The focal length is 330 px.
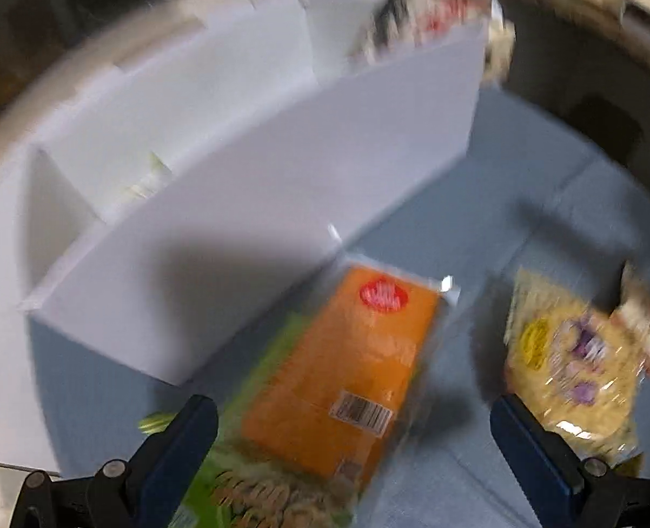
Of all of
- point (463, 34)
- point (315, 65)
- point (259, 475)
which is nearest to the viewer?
point (259, 475)

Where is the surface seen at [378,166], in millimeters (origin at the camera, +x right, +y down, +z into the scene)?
(30, -57, 186)

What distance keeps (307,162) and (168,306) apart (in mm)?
90

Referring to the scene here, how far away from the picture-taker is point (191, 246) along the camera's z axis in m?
0.13

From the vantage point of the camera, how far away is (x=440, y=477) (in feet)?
0.46

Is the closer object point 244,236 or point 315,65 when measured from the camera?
point 244,236

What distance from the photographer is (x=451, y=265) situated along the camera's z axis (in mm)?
203

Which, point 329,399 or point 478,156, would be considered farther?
point 478,156

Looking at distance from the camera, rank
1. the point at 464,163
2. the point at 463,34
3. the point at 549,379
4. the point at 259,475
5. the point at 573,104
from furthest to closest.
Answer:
the point at 573,104, the point at 464,163, the point at 463,34, the point at 549,379, the point at 259,475

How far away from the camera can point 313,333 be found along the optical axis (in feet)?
0.52

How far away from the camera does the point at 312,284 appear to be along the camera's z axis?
210mm

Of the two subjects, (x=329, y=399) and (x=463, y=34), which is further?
(x=463, y=34)

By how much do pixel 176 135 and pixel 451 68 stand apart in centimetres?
24.7

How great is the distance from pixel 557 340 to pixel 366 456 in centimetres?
11.0

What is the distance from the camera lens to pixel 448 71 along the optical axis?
0.16m

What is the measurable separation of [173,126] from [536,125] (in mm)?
361

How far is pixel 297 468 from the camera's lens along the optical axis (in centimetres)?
10.3

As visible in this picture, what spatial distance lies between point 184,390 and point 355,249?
0.14m

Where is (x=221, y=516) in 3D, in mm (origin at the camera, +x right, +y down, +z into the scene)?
(-41, 90, 92)

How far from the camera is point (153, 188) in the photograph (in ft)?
0.34

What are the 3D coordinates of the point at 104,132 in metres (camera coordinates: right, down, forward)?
(-0.194, -0.120, 0.227)

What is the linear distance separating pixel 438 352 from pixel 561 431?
83 millimetres

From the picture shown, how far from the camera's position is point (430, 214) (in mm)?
227
